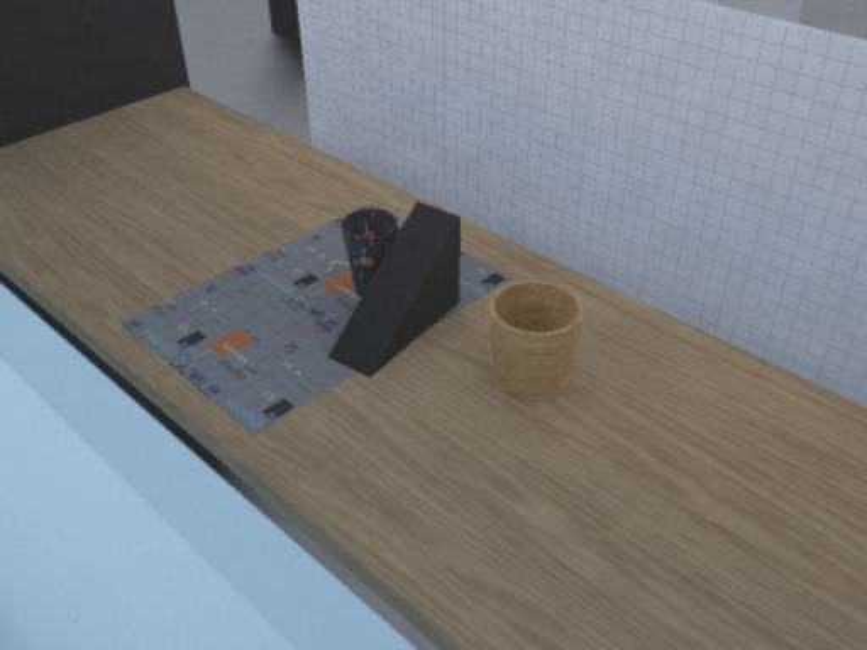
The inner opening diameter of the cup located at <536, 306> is 9 cm.
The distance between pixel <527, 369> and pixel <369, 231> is 30 cm.
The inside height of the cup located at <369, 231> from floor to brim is 10 cm.
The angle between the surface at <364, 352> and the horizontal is 35 deg.
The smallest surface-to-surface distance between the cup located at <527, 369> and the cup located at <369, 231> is 17 cm.
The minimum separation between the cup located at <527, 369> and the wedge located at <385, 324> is 10 cm.
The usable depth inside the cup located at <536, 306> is 10 cm.
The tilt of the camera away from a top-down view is 52 deg.
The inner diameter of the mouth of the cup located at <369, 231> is 6 cm.
